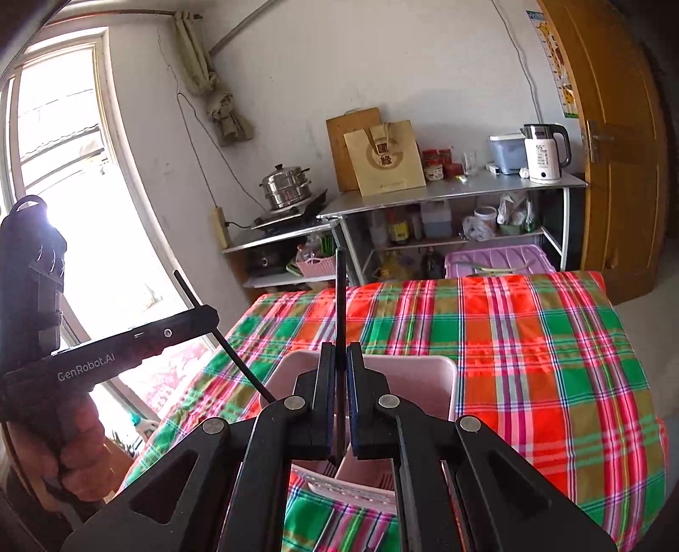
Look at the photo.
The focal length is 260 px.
Query: Which is farther away in this picture, the point at (433, 154) or the point at (329, 370)?
Result: the point at (433, 154)
Query: Determine whether the point at (365, 168) is located at a distance greater than 300 cm from the camera. Reply YES or NO.
Result: NO
Query: For this image, is the point at (534, 309) less than 59 cm away from the camera? Reply YES or NO.
Result: YES
Query: distance camera the point at (283, 76)
I need it in cm.
Result: 117.7 cm
Query: From the point at (283, 76), how far is the point at (329, 370)? I need it in cm.
Result: 171.5 cm
Query: Tell me the distance between the camera and the point at (545, 184). I need it in cm.
Result: 71.7 cm
Query: What's the distance between the point at (465, 82) and the point at (534, 309)? I need it in cm.
Result: 128.2 cm
